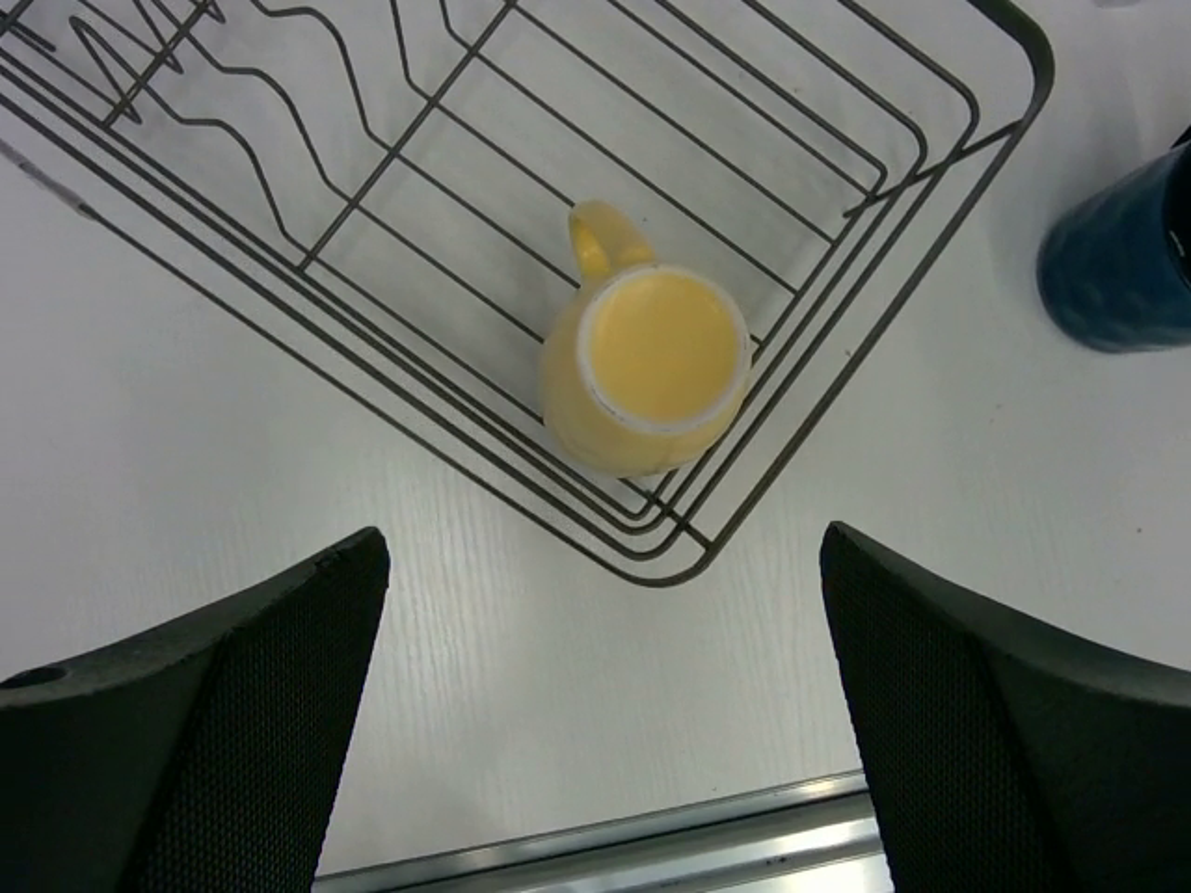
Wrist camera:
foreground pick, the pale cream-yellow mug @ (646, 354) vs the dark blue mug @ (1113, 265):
The pale cream-yellow mug.
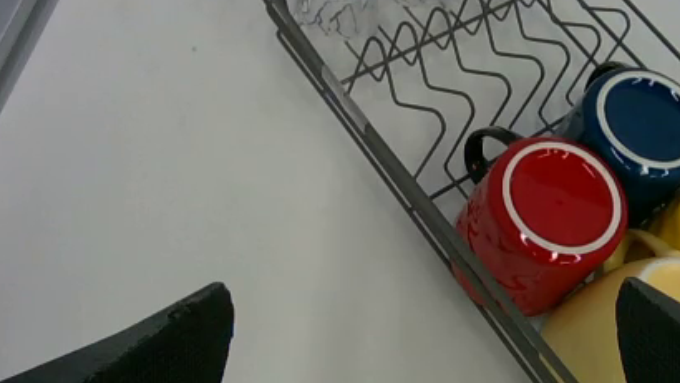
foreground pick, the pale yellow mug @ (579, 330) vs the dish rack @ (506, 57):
The pale yellow mug.
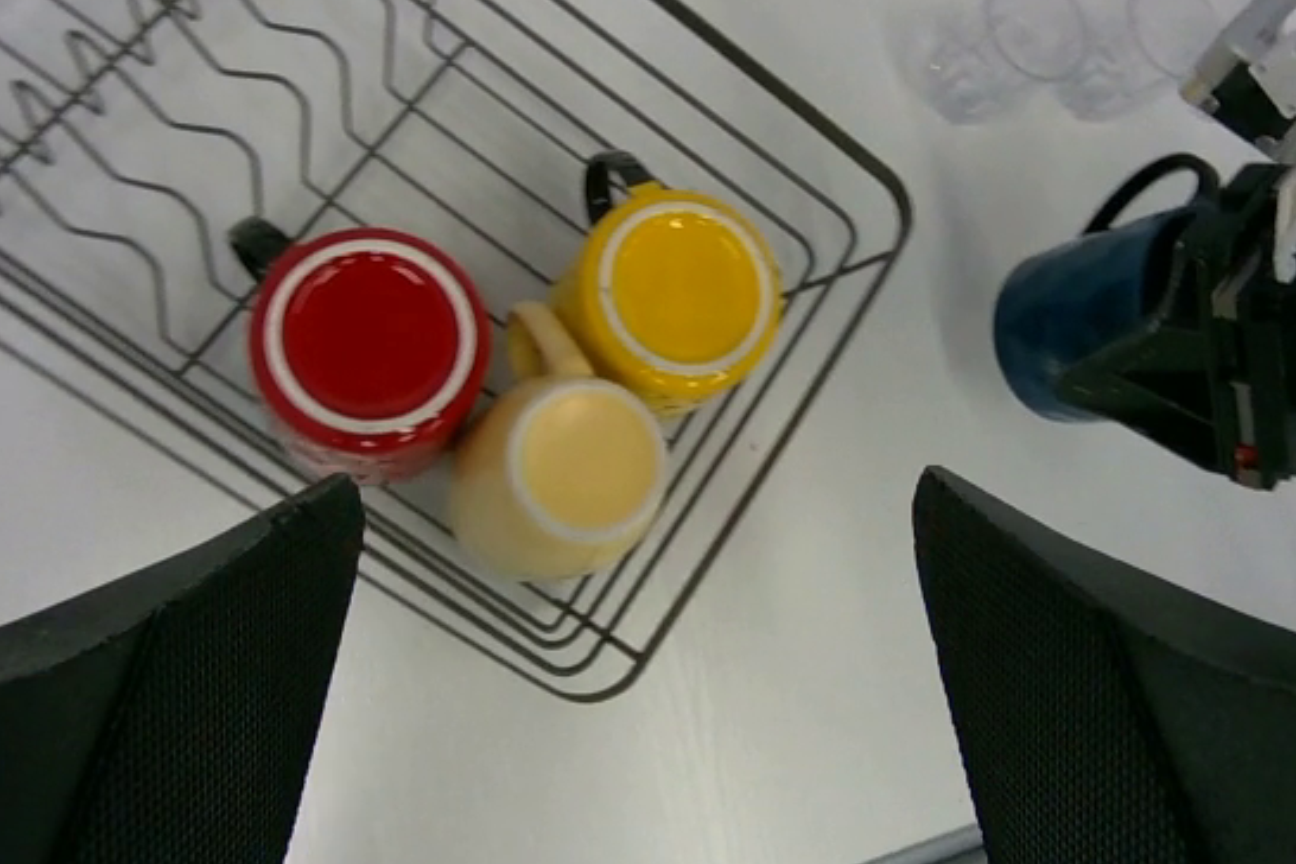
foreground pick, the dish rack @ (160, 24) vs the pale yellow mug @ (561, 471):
The pale yellow mug.
